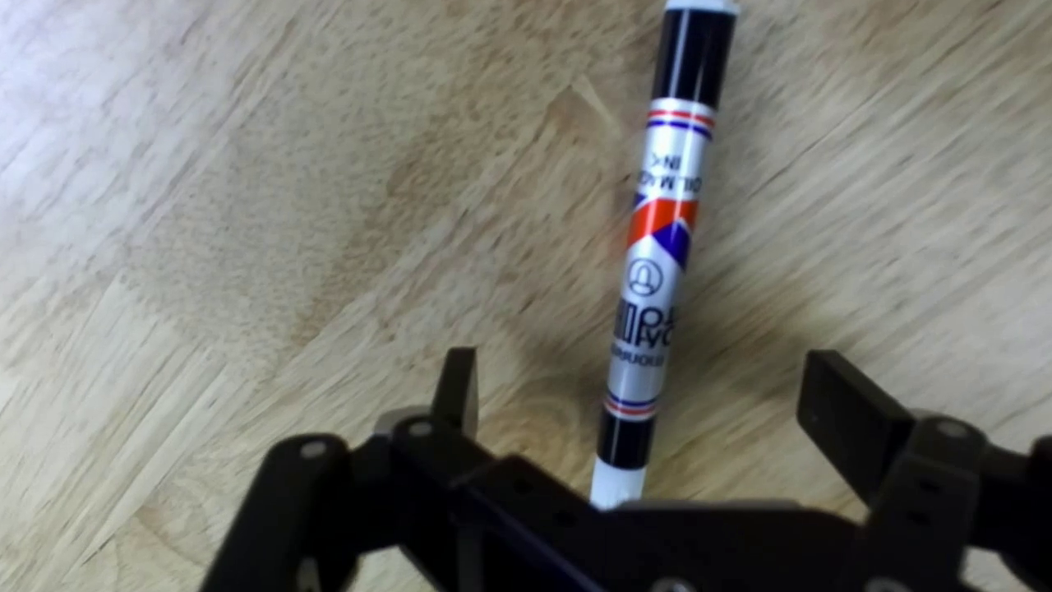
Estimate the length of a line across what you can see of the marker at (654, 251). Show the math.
Actual span ≈ 1.4 cm
Edges: (628, 246), (686, 258)
Span in the image = √((686 − 628)² + (258 − 246)²) = 59 px
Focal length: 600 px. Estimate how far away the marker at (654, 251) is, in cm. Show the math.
Distance from the camera = focal length × actual span / span in the image = 600 × 1.4 / 59 = 14.2 cm
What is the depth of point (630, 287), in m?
0.148
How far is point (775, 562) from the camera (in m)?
0.085
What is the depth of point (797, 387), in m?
0.168
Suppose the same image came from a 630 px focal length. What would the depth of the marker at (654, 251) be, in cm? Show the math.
Distance from the camera = focal length × actual span / span in the image = 630 × 1.4 / 59 = 14.9 cm
